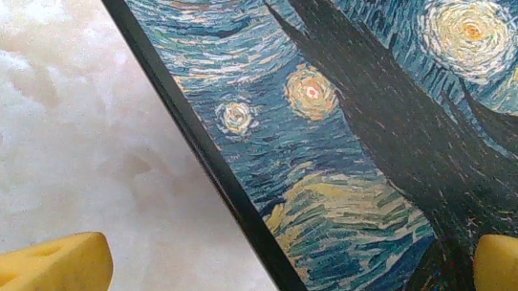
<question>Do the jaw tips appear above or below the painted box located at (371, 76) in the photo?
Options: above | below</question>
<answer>below</answer>
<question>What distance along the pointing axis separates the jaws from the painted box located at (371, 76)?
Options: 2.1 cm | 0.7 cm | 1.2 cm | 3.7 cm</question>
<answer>3.7 cm</answer>
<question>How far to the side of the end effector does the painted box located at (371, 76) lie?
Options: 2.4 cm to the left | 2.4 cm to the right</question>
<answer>2.4 cm to the right</answer>
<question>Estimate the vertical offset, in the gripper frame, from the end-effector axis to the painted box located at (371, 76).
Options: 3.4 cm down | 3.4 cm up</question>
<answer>3.4 cm up</answer>
